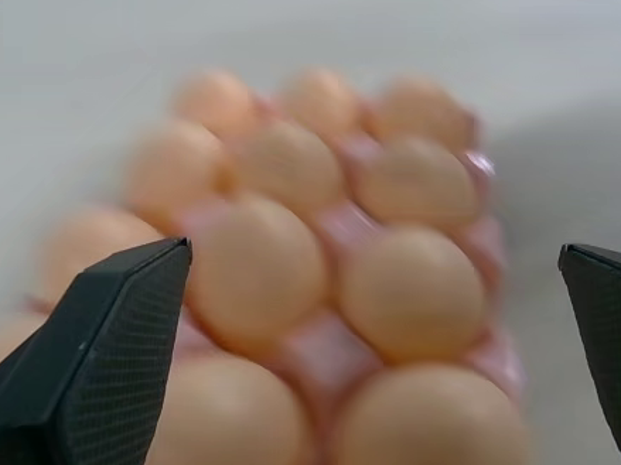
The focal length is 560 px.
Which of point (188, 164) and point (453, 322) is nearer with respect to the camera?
point (453, 322)

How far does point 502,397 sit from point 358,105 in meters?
0.138

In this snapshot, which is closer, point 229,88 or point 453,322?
point 453,322

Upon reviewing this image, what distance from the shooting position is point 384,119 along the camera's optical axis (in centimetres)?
22.2

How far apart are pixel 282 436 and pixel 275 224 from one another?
69mm

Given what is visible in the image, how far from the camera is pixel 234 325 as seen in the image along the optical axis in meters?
0.155

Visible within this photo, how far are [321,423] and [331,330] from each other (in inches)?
1.01

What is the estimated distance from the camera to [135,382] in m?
0.076

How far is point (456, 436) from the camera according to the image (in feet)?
0.398

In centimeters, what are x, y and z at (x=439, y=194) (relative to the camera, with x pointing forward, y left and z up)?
(18.4, -4.3, 1.3)

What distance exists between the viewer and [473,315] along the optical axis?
0.501 feet

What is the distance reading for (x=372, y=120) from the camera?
22.3cm

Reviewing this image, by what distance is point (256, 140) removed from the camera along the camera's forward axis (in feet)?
0.674

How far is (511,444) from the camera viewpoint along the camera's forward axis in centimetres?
12.0

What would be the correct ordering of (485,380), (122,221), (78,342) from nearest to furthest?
(78,342) < (485,380) < (122,221)

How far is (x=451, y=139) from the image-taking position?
0.213 m

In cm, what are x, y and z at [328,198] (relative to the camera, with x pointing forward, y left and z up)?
(18.6, -0.6, 1.1)

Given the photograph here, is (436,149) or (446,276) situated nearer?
(446,276)

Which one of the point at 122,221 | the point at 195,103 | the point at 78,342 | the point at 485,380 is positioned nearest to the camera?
the point at 78,342

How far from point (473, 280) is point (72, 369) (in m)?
0.122

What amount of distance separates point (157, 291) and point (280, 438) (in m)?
0.052

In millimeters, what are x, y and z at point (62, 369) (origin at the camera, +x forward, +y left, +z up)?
(63, 27, -15)
